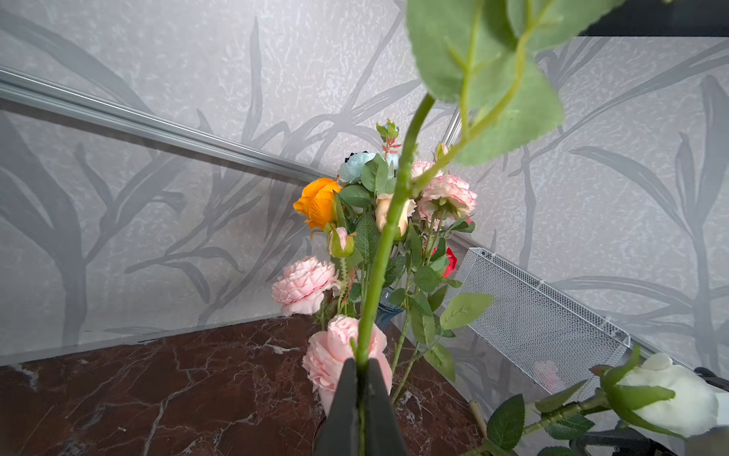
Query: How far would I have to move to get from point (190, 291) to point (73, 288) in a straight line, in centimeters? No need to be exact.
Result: Approximately 17 cm.
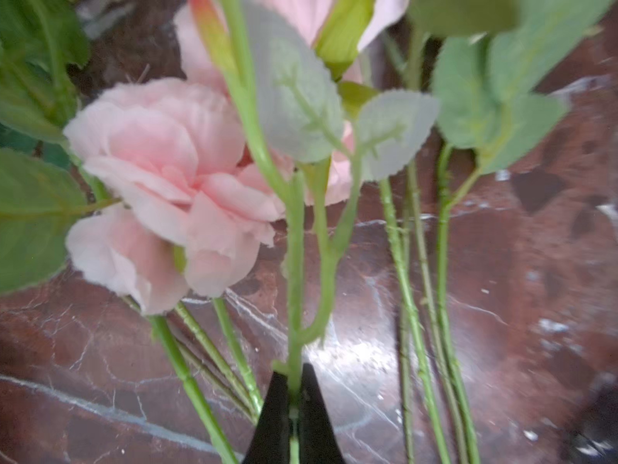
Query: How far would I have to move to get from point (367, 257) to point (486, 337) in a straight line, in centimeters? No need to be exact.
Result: Approximately 9 cm.
